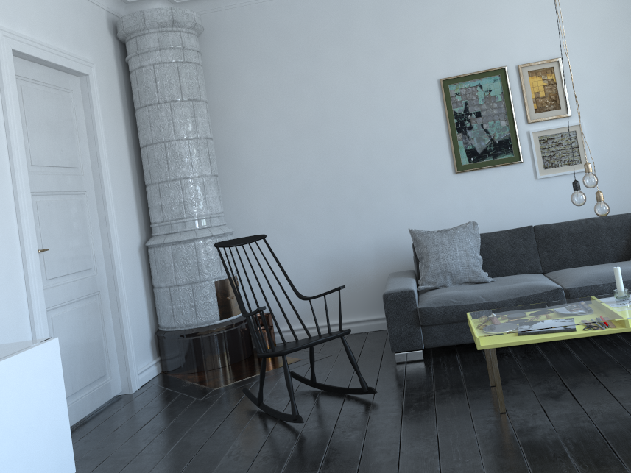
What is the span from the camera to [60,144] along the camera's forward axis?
4407 millimetres

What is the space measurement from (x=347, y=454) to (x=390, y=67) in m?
3.42

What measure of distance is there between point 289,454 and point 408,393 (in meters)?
0.90

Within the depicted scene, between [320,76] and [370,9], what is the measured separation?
72cm

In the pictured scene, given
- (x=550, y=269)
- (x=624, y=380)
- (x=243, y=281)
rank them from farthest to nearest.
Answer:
(x=243, y=281), (x=550, y=269), (x=624, y=380)

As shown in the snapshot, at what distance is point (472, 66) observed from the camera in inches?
210

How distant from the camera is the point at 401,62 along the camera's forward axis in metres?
5.42

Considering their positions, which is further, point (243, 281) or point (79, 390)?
point (243, 281)

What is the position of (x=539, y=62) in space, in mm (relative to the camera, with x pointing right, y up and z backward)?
(1858, 1436, -5219)

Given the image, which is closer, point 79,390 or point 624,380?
point 624,380

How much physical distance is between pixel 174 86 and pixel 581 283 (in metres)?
3.36

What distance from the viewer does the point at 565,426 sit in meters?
2.98

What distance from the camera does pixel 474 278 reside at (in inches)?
187

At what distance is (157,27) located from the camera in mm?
5091

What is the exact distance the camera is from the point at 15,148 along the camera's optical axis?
12.4 ft

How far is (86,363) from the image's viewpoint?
14.6 feet

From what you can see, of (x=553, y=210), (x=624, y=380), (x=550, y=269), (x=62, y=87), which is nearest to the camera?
(x=624, y=380)

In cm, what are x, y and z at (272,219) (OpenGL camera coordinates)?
(-38, 15, -570)

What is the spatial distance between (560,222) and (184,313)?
3.00 meters

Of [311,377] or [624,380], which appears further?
[311,377]

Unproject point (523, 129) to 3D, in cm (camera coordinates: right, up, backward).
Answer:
(174, 89, -530)

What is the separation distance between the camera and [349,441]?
3.23 meters

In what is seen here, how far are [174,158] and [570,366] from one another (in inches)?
127
